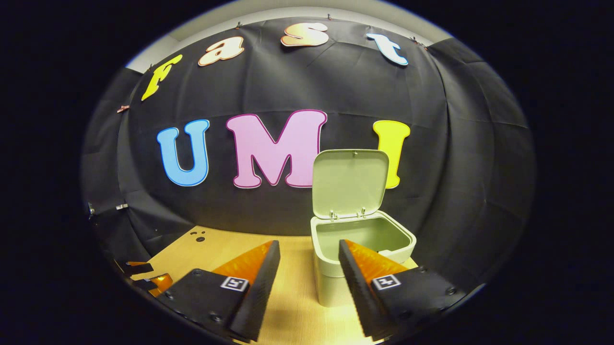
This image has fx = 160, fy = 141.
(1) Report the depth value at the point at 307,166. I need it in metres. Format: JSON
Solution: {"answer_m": 0.543}
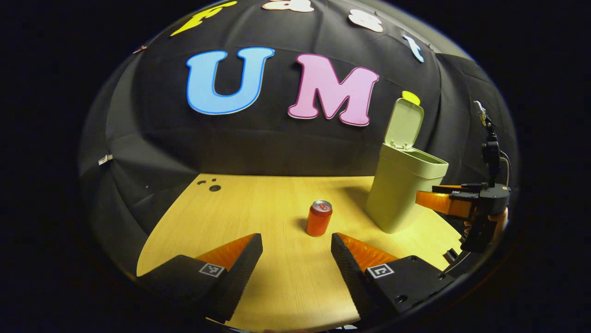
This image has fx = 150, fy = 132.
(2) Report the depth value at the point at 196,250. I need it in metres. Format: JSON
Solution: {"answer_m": 0.264}
